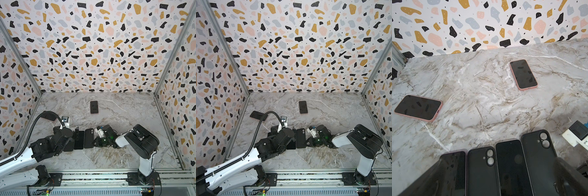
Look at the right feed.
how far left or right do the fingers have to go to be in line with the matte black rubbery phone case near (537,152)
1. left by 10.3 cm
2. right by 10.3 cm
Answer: 2
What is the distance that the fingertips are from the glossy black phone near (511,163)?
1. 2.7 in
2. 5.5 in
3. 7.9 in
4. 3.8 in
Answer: 3
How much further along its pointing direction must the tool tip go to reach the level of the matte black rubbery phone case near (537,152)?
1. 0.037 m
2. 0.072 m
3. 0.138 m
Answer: 3
